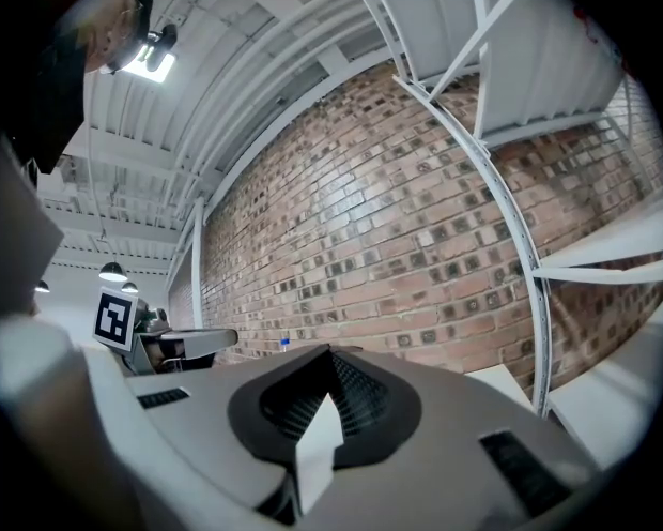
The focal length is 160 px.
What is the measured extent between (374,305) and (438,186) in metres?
0.467

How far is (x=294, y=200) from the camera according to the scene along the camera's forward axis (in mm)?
816

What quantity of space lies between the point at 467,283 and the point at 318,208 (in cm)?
65.6

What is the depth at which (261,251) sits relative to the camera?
944 mm

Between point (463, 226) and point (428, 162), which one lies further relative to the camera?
point (428, 162)

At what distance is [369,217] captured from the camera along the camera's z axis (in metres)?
0.585

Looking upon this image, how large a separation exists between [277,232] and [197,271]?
1.167 m

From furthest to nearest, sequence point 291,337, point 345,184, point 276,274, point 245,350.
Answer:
1. point 245,350
2. point 276,274
3. point 291,337
4. point 345,184

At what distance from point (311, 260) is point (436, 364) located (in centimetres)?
62.5

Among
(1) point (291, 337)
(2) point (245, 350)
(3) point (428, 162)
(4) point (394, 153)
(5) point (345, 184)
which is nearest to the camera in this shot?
(3) point (428, 162)

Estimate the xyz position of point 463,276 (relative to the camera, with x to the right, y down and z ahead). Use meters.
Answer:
(0.397, 0.035, 0.407)

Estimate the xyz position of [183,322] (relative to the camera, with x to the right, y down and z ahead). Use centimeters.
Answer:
(-291.4, 115.3, 239.6)

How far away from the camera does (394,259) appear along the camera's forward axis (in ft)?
1.736

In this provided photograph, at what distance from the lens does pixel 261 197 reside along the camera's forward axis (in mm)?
1005

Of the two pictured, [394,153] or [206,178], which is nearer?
[394,153]

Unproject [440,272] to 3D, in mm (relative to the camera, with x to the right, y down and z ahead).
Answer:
(336, 23, 446)

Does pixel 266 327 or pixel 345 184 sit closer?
pixel 345 184

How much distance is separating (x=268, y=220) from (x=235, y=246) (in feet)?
1.499

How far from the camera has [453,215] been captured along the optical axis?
1.405 ft

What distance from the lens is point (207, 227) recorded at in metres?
1.657

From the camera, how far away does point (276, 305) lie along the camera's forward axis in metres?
0.834

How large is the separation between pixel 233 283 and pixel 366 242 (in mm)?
1068

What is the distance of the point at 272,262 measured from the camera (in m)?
0.877
